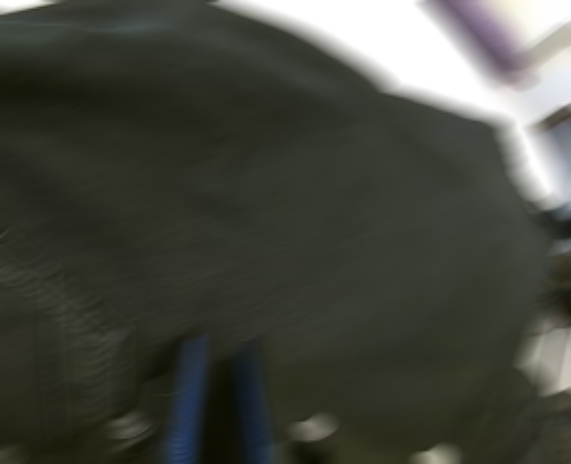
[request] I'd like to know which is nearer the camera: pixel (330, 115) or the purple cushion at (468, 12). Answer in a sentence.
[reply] Pixel (330, 115) sits closer.
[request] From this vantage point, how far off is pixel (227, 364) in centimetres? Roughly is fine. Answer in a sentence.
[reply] I'd say 12 centimetres.
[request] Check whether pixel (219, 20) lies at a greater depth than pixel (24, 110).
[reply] yes
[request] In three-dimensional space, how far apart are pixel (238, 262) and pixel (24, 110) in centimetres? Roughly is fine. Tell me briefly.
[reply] 9 centimetres or so.
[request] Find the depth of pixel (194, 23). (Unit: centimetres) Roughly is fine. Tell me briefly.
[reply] Somewhere near 18 centimetres.
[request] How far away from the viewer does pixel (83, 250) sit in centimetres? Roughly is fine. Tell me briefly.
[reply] Estimated at 11 centimetres.
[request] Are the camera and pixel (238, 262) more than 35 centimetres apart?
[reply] no
